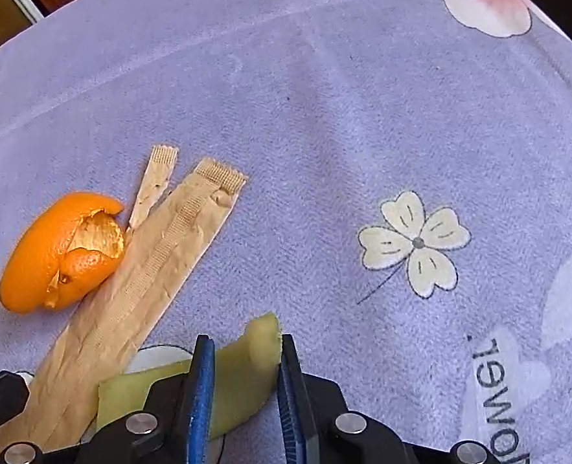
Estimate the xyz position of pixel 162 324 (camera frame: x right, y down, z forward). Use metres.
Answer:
(-0.046, 0.035, 0.141)

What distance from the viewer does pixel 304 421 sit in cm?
7.4

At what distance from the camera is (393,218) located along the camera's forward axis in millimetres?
144

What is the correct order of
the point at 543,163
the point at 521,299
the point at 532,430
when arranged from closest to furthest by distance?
1. the point at 532,430
2. the point at 521,299
3. the point at 543,163

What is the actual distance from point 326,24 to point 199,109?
8.8 cm

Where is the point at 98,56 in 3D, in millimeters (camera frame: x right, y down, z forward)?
(-127, -125, 236)

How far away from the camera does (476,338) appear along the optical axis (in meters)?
0.120

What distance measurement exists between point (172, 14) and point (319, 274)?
21.3 centimetres

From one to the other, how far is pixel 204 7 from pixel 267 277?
7.77 inches

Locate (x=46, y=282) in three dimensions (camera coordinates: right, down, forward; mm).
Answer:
(-89, 18, 128)

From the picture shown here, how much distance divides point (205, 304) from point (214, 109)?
97mm

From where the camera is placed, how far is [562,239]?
0.127 metres

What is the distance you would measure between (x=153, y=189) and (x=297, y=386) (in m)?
0.114

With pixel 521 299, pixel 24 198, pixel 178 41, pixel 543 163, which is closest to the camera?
pixel 521 299

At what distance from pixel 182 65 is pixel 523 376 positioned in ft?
0.731

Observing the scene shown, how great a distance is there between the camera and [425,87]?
0.169 m

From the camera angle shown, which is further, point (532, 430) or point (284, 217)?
point (284, 217)

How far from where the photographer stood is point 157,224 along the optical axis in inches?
6.24

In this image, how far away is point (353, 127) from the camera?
0.542 feet

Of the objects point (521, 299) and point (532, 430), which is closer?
point (532, 430)

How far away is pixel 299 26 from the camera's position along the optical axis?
0.205 meters

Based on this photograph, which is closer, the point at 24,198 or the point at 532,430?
the point at 532,430

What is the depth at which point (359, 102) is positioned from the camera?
172 millimetres
